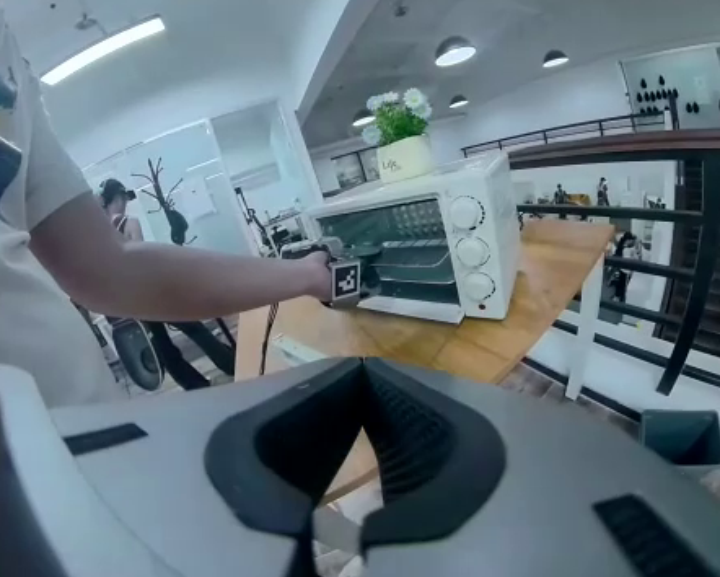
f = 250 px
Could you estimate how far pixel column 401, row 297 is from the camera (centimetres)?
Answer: Pixel column 401, row 297 sits about 54.8 centimetres away.
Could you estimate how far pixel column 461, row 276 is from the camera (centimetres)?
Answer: Pixel column 461, row 276 sits about 39.8 centimetres away.
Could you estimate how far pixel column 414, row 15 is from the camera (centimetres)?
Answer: Pixel column 414, row 15 sits about 184.7 centimetres away.
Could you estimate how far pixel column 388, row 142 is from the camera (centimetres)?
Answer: Pixel column 388, row 142 sits about 41.8 centimetres away.
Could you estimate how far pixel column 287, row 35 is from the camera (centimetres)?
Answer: Pixel column 287, row 35 sits about 181.0 centimetres away.
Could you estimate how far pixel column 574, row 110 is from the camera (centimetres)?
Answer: Pixel column 574, row 110 sits about 291.0 centimetres away.
